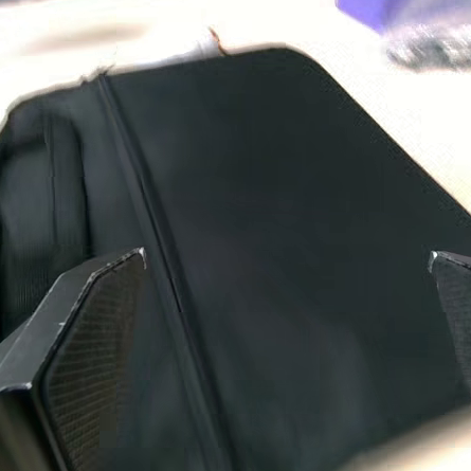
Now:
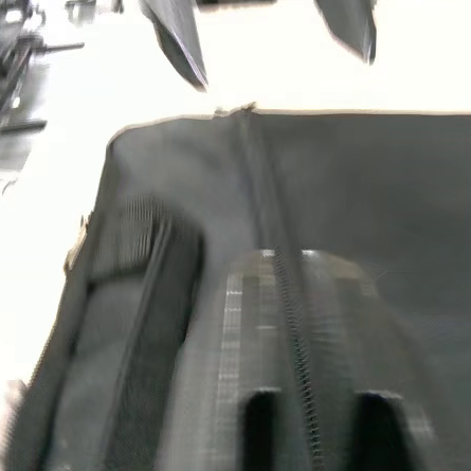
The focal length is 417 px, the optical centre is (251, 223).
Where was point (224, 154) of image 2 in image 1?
[103, 109]
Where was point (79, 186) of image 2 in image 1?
hidden
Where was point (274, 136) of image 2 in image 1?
[135, 91]
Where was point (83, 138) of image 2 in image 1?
out of view
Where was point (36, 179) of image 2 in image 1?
out of view
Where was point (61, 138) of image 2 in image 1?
out of view
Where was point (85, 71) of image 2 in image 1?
out of view
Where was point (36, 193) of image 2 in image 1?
out of view
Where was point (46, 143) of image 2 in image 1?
out of view
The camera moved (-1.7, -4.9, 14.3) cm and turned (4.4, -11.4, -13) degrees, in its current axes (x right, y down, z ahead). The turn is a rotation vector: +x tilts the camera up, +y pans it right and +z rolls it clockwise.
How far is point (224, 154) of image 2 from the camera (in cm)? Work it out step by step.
Same point in image 1: (103, 109)
Lens distortion: small
Without the rotation = (103, 109) rotated by (-4.4, 11.4, 13) degrees = (216, 127)
Shift in y = 127 - 154 = -27 px
Pixels from centre = 127 - 223 = -96 px
Depth = (focal length · move down - pixels from centre · move ahead) / shift = (417 · (-4.9) - (-96) · 14.3) / (-27) = (-2043.3 - (-1372.8)) / (-27) = -670.5 / (-27) = 24.8 cm
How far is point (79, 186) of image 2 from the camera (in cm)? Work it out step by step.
Same point in image 1: hidden, so can't triangulate
Depth by eye ≈ 28.6 cm
